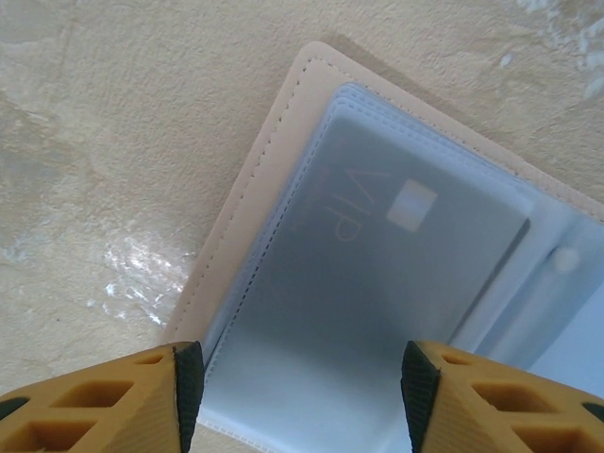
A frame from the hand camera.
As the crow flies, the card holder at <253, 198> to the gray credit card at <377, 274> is 3.9 centimeters.
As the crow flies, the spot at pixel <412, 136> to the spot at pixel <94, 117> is 8.3 centimeters.
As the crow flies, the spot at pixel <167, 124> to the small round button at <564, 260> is 10.9 centimeters.
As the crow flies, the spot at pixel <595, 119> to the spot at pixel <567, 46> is 1.8 centimeters.
